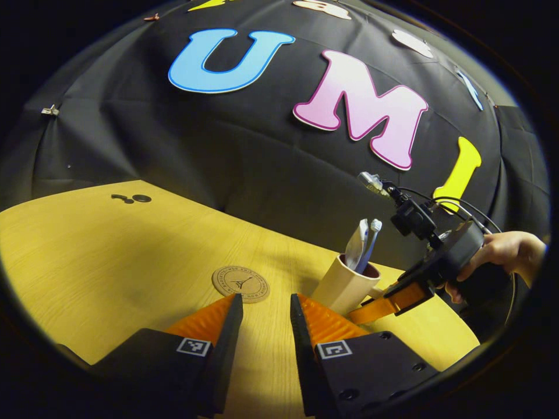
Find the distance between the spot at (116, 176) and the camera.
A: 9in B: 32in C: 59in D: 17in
D
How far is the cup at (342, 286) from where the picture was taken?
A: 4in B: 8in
B
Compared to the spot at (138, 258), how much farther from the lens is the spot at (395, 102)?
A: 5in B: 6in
B
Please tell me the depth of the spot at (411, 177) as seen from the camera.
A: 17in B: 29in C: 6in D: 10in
A
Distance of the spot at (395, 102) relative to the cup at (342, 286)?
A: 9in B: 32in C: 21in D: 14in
C
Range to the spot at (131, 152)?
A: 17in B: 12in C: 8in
A
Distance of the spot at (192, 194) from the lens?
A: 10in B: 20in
B
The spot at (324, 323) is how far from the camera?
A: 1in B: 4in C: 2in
B
